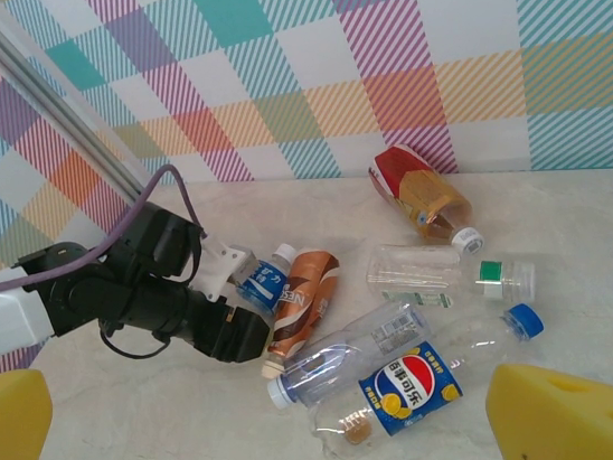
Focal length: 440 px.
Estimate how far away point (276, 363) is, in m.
0.505
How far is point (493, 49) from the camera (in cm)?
46.0
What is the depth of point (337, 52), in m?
0.535
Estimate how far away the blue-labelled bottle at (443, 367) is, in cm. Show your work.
Actual size ≈ 23.4 cm
Edges: (320, 439), (535, 314)
Apparent size = √((535 - 320)² + (439 - 314)²) = 249 px
Depth = focal length × actual size / apparent size = 440 × 23.4 / 249 = 41.3 cm
